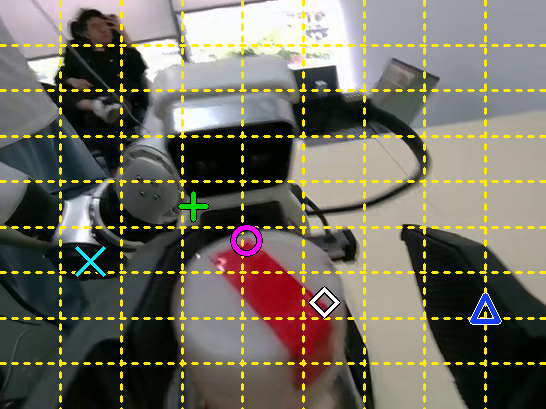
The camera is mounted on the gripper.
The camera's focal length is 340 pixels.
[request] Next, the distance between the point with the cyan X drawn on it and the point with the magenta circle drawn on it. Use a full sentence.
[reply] The vector from the point with the cyan X drawn on it to the point with the magenta circle drawn on it has a length of 9.6 inches.
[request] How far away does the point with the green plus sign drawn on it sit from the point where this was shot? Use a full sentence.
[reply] The point with the green plus sign drawn on it appears at a camera distance of 5.3 inches.
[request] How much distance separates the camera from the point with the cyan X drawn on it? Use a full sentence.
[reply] The point with the cyan X drawn on it sits 11.1 inches from the camera.
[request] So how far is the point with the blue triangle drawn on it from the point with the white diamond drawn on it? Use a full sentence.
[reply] A string stretched from the point with the blue triangle drawn on it to the point with the white diamond drawn on it would measure 1.2 inches.
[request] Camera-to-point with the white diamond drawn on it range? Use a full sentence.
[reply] The scene depth at the point with the white diamond drawn on it is 3.0 inches.
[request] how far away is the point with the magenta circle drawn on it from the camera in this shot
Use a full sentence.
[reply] Along the camera's viewing axis, the point with the magenta circle drawn on it is 3.5 inches out.
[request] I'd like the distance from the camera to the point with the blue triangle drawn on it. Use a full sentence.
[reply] Seen from the camera, the point with the blue triangle drawn on it lies at a depth of 2.6 inches.
